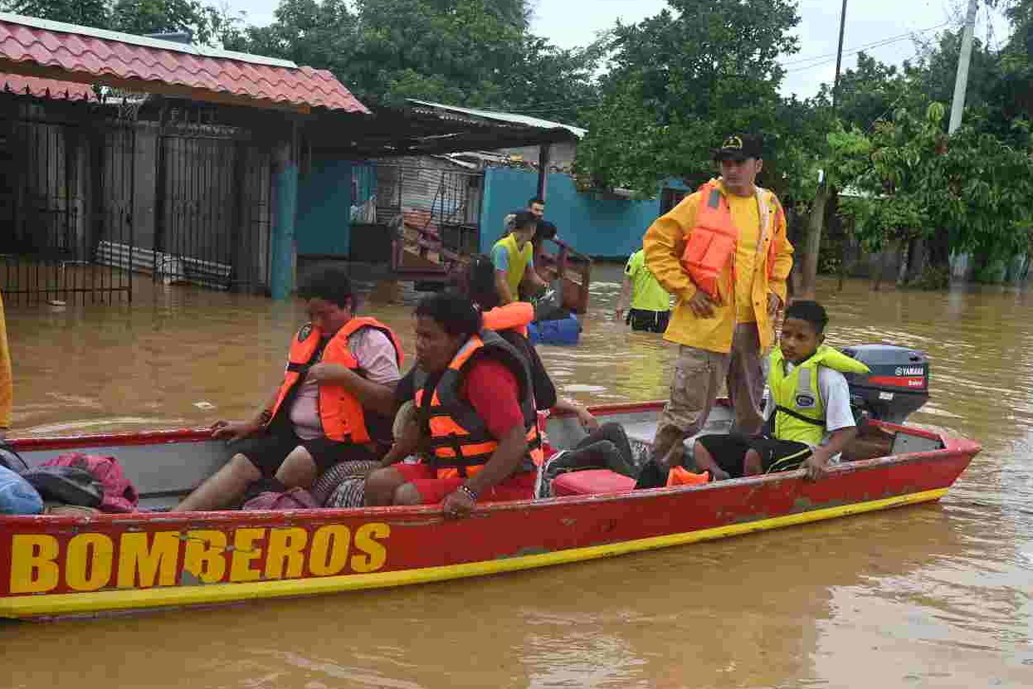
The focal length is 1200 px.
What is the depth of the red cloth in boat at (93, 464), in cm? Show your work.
Edges: (67, 452), (134, 510)
Actual size: about 36.2 cm
Size in the image = sqrt((134 - 67)^2 + (510 - 452)^2) = 89 px
Depth = focal length * actual size / size in the image = 1200 * 36.2 / 89 = 488.1 cm
